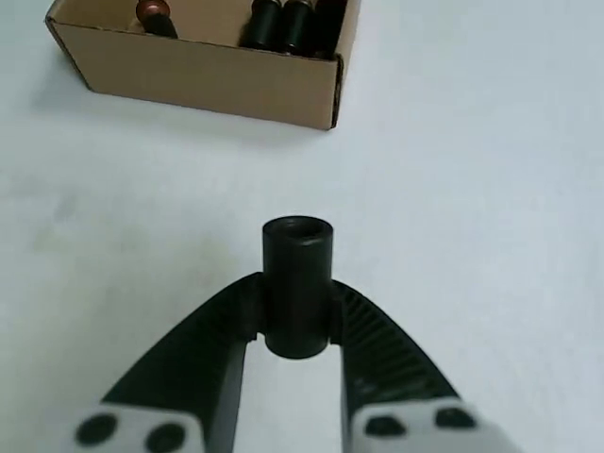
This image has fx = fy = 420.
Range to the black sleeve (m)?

0.116 metres

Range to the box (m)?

0.227 metres

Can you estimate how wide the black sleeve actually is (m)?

0.021 metres

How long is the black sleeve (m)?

0.042 metres

